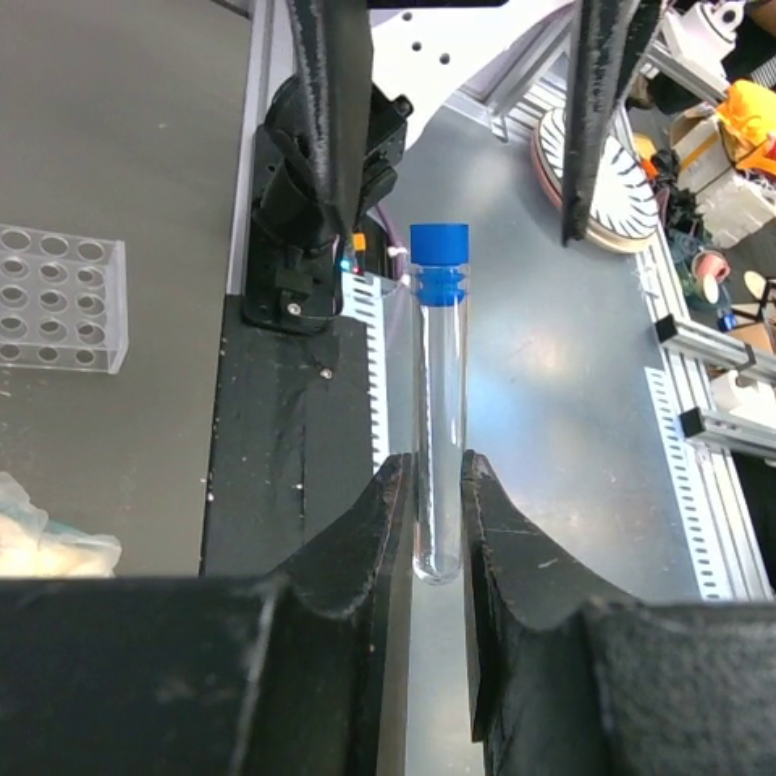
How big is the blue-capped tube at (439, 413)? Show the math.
True span ≈ 8.1 cm
Edges: (439, 223), (439, 582)
Span in the image = 582 − 223 = 359 px
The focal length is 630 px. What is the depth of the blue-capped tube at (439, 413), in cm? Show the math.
Depth = focal length × true span / span in the image = 630 × 8.1 / 359 = 14.2 cm
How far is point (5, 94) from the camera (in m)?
0.424
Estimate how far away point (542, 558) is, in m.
0.085
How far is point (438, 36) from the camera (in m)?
0.399
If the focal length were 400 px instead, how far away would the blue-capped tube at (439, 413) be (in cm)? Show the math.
Depth = focal length × true span / span in the image = 400 × 8.1 / 359 = 9.0 cm
